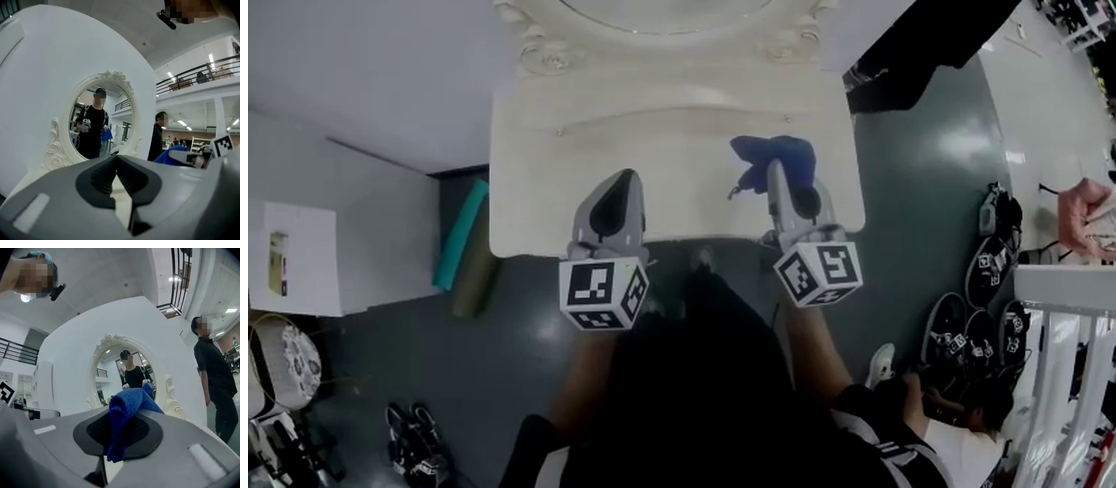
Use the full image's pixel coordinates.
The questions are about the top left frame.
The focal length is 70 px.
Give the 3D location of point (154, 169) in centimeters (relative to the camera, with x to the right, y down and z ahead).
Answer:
(3.6, 5.0, 6.0)

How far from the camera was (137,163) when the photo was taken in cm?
7.7

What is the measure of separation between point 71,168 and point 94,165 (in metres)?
0.025

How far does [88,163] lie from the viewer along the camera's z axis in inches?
2.81

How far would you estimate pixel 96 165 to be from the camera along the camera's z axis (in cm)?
6.9

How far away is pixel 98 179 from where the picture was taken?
2.43 inches

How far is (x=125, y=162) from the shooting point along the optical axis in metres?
0.085

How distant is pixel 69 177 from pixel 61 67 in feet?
0.830

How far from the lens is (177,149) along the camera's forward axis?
0.181 meters

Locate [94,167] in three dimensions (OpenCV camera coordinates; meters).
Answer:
(-0.027, 0.051, 0.065)

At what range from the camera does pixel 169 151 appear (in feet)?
0.603

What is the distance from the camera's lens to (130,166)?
0.246 ft

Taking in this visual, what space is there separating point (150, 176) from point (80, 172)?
6.4cm
